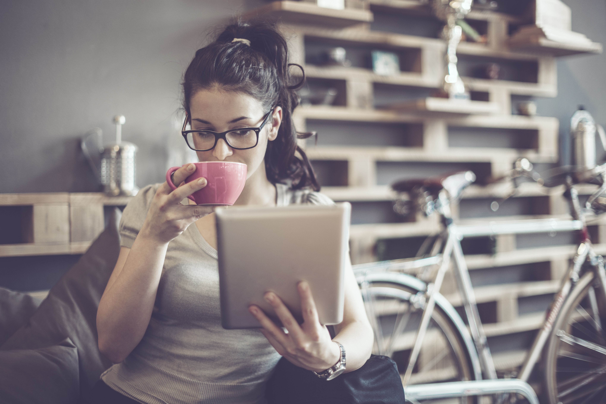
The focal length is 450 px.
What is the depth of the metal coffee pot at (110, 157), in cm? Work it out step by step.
Endpoints: (98, 127), (126, 195)
Actual size ≈ 27.3 cm
Size in pixels = √((126 − 98)² + (195 − 127)²) = 74 px
Distance from the camera = focal length × actual size / size in pixels = 450 × 27.3 / 74 = 166.0 cm
